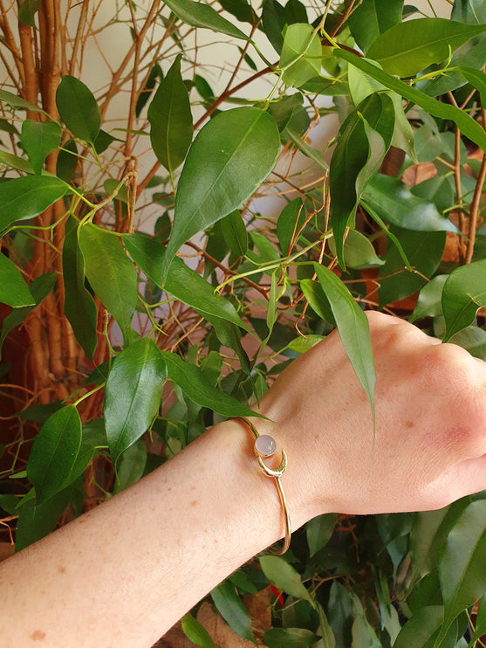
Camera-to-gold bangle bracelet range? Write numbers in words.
thirty-nine centimetres
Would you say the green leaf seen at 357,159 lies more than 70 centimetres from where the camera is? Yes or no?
no
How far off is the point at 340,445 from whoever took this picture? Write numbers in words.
thirty-nine centimetres
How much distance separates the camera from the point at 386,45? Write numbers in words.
thirty-six centimetres
